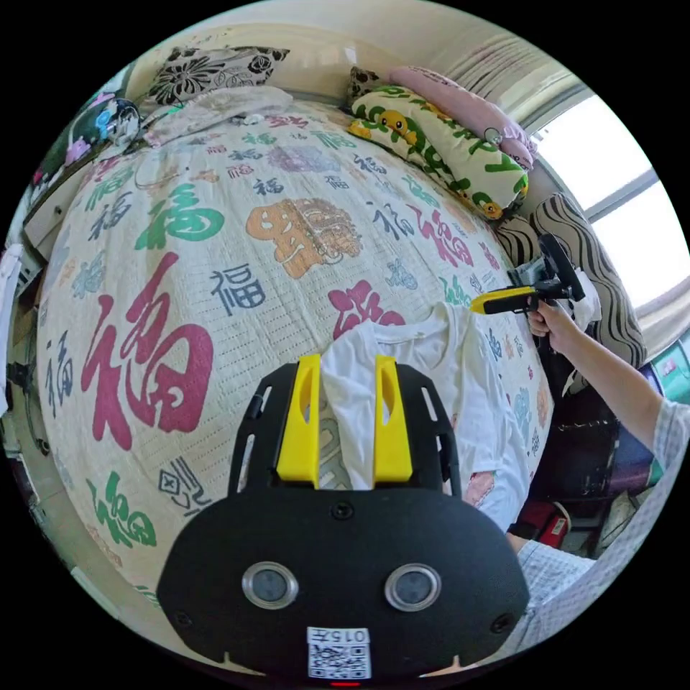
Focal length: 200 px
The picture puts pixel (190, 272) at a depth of 18.6 cm.
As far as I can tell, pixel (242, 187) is 25.6 cm from the camera.
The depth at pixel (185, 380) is 16.2 cm.
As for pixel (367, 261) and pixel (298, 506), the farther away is pixel (367, 261).
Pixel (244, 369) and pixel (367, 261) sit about 23.9 cm from each other.
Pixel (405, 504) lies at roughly 4.6 cm from the camera.
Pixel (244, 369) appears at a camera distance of 19.4 cm.
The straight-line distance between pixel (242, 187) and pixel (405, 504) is 44.5 cm.
